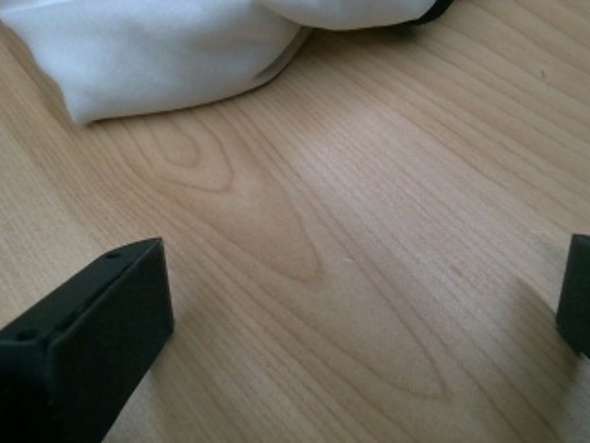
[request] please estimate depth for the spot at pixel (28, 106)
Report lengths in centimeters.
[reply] Around 13.6 centimeters.
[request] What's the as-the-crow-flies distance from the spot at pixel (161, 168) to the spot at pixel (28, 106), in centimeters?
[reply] Around 5.4 centimeters.
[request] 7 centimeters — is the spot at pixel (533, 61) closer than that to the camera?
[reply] No.
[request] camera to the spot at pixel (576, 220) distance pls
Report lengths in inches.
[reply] Around 4.1 inches.
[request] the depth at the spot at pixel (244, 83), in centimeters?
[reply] Around 12.5 centimeters.
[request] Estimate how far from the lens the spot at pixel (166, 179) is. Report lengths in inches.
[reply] Around 4.7 inches.
